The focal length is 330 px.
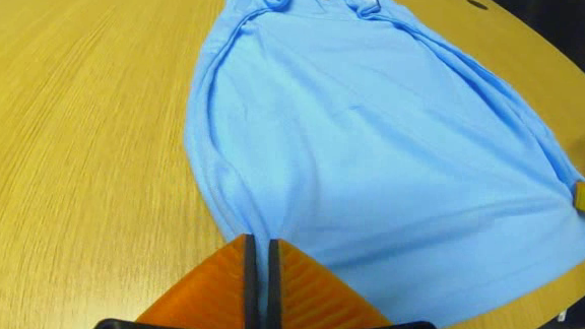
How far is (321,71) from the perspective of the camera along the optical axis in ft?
0.810

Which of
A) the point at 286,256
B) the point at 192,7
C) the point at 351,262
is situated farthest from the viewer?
the point at 192,7

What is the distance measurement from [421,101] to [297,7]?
194 millimetres

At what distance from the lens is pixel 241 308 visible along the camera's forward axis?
0.095m

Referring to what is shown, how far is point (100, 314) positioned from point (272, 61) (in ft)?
0.766

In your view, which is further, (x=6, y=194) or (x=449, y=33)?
(x=449, y=33)

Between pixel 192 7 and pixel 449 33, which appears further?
pixel 449 33

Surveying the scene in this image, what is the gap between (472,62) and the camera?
0.299m

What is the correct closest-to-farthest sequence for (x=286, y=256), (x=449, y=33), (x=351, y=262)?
1. (x=286, y=256)
2. (x=351, y=262)
3. (x=449, y=33)

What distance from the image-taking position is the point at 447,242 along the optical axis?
0.539 feet

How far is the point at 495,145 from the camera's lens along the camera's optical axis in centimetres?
22.2

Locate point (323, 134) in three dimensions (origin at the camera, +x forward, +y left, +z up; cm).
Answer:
(20.6, -2.0, 2.1)

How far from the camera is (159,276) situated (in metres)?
0.134

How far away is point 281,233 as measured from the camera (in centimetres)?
15.9

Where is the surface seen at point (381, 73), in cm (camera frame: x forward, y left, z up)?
(26.6, -7.9, 8.8)

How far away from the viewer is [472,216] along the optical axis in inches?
6.87

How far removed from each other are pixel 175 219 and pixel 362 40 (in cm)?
26.5

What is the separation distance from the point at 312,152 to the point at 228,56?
0.414 ft

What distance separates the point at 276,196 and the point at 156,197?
6.3 cm

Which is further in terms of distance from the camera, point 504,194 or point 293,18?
point 293,18

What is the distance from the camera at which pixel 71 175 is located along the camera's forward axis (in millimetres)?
155

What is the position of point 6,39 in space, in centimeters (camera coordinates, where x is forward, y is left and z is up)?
(21.9, 30.4, 13.7)

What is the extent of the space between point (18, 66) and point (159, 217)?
0.218 metres
